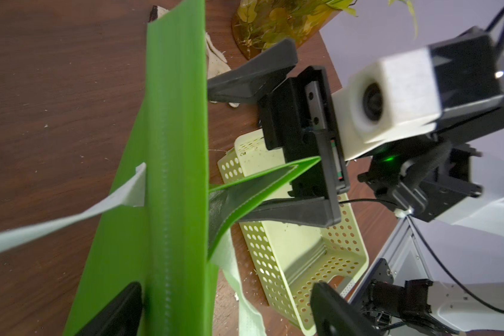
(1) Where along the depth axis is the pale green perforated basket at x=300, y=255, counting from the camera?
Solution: Roughly 41.8 centimeters.
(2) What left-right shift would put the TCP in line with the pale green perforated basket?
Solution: 15.9 centimeters to the right, approximately.
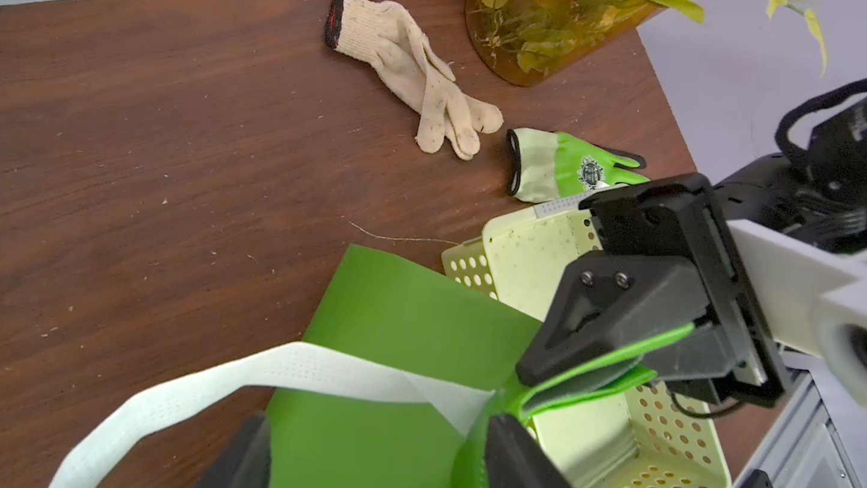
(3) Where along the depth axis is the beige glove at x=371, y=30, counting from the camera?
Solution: Roughly 41.6 centimeters.
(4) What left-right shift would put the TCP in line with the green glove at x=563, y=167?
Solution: 22.0 centimeters to the right, approximately.
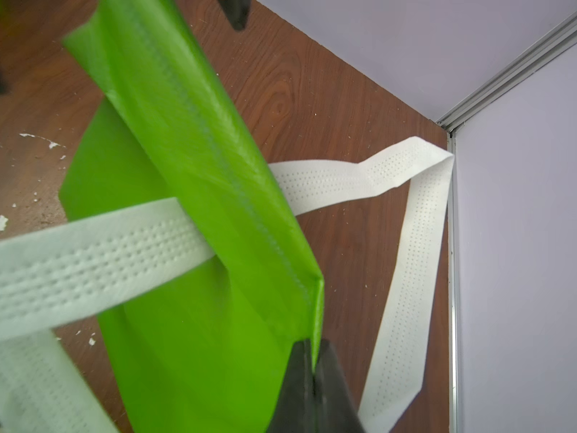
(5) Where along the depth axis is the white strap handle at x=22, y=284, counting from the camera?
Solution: Roughly 5.7 centimeters.
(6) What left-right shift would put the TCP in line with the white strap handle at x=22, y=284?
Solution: 6.6 centimeters to the left, approximately.
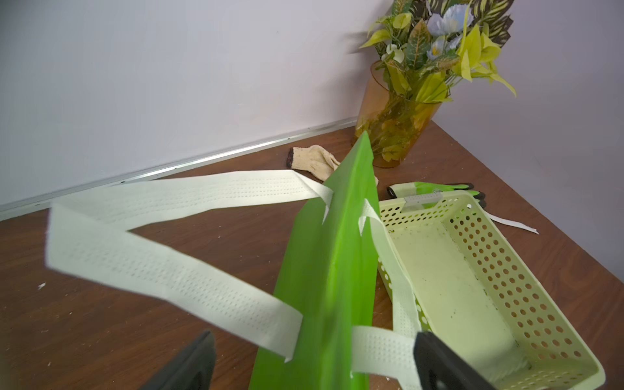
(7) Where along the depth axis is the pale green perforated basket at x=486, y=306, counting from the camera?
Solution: Roughly 38.6 centimeters.
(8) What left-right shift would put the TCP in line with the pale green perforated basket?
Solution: 30.8 centimeters to the right, approximately.
